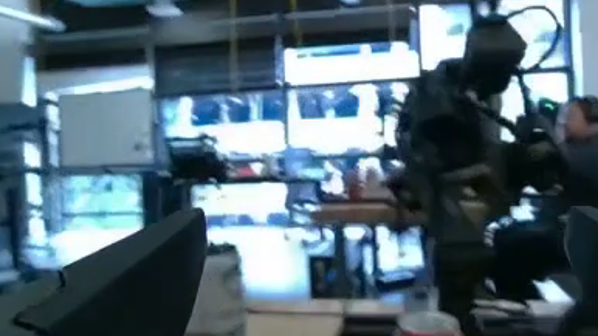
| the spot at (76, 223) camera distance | 4696 millimeters |
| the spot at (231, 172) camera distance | 4473 millimeters |
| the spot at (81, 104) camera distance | 4735 millimeters |
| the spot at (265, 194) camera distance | 4255 millimeters |
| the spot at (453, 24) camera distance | 4418 millimeters |
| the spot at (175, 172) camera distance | 4502 millimeters |
